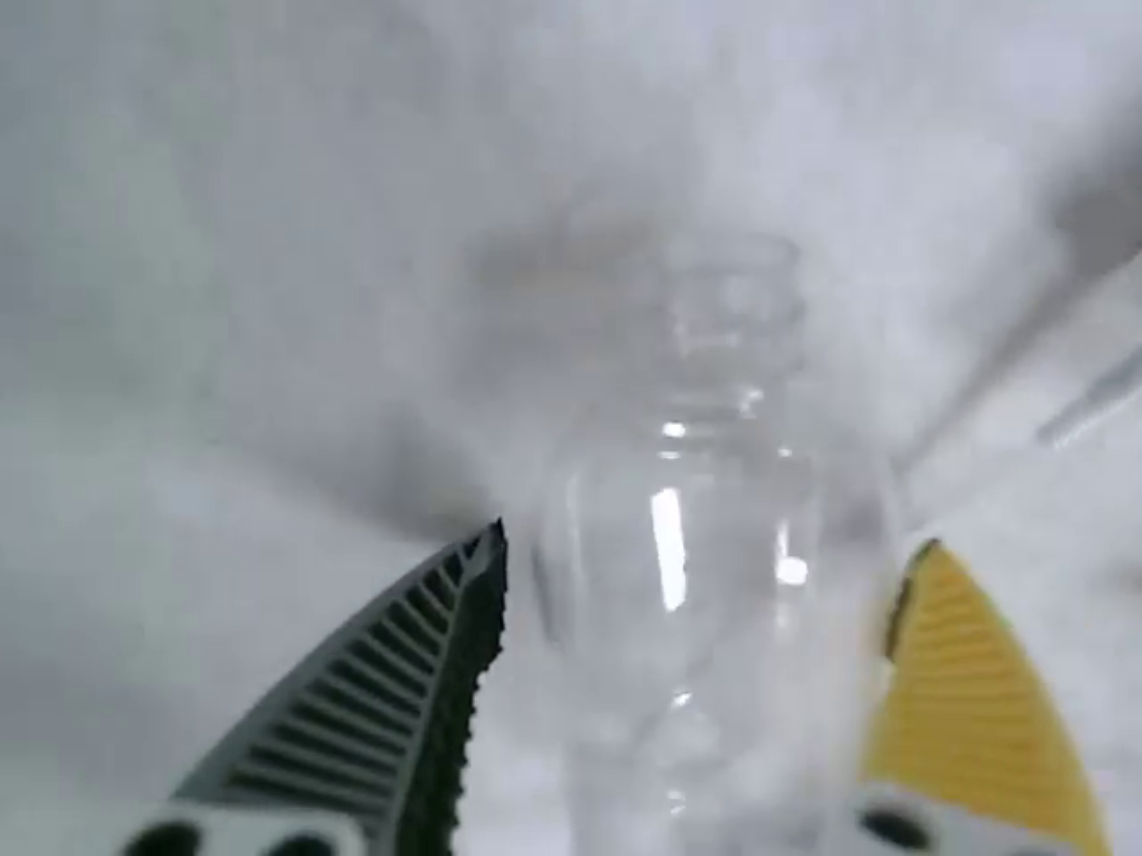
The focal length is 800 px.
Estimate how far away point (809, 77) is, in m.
0.095
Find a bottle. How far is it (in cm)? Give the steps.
Position in the image: (716, 551)
Opposite edges: (535, 550), (888, 540)
Apparent size = sqrt((888 - 535)^2 + (550 - 540)^2) = 353 px
True size: about 5.4 cm
Distance from the camera = focal length * true size / apparent size = 800 * 5.4 / 353 = 12.2 cm
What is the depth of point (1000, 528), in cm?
12.5
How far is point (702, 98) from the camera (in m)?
0.096
